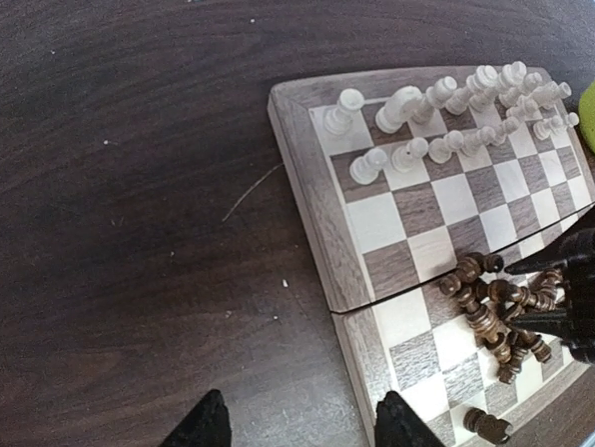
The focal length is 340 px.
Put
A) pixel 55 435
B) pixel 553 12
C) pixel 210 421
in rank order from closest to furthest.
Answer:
1. pixel 210 421
2. pixel 55 435
3. pixel 553 12

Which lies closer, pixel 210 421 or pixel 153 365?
pixel 210 421

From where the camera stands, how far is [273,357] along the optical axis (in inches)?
7.64

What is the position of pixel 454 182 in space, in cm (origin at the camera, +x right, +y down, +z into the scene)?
(10.5, -2.8, 20.7)

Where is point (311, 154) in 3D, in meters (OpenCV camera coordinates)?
(0.008, -0.040, 0.193)

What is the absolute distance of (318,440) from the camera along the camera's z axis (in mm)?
189

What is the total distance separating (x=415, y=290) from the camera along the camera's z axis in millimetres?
189

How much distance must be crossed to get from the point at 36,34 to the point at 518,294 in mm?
431

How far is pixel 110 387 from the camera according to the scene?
173 mm

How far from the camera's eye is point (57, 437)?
0.158m

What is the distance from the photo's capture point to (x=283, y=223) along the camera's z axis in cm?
20.9

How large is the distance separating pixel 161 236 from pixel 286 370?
0.113 m

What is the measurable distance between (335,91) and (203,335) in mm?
173

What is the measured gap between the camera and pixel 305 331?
20.0 centimetres

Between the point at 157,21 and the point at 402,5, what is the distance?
0.219 metres

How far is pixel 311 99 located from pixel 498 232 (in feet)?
0.510

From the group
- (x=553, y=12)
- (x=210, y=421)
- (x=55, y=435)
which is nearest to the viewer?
(x=210, y=421)

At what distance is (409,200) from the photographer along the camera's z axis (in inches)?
7.81

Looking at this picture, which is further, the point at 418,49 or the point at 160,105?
the point at 418,49

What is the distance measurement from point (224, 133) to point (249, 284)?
0.099 m

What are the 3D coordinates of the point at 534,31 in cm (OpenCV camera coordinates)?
(29.5, -24.2, 30.2)

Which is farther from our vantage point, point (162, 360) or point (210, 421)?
point (162, 360)

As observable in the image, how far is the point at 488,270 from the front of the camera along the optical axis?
0.579ft
